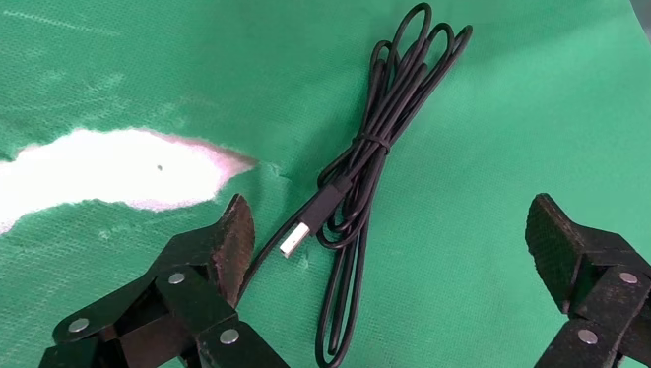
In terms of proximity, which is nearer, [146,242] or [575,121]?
[146,242]

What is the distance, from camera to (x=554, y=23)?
0.969 ft

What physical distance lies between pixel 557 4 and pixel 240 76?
0.789 ft

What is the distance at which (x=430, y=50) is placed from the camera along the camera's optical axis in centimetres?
25.7

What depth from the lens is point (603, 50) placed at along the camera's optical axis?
306 mm

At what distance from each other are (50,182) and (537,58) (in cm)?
29.0

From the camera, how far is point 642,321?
0.092 meters

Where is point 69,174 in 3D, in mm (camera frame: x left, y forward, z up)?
(108, 190, 4)

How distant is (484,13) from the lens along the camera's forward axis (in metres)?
0.276

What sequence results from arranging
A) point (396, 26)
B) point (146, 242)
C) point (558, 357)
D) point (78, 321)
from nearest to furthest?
point (558, 357)
point (78, 321)
point (146, 242)
point (396, 26)

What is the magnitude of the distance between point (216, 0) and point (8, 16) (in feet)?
0.292

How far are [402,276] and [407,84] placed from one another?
10.4cm

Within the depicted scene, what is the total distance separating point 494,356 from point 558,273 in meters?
0.135

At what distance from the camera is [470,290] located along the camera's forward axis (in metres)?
0.235

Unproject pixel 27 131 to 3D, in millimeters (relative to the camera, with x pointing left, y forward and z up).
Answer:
(125, 189, 22)

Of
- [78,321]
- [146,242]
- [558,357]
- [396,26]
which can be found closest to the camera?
[558,357]

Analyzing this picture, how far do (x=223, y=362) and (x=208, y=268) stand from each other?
0.122 ft

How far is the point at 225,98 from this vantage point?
0.708ft

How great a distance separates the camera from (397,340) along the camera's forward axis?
0.219m

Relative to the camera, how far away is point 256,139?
0.216 meters

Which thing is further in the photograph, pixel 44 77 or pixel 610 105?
pixel 610 105

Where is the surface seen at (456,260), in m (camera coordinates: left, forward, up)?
(-0.074, 0.237, -0.043)

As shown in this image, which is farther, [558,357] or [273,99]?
[273,99]
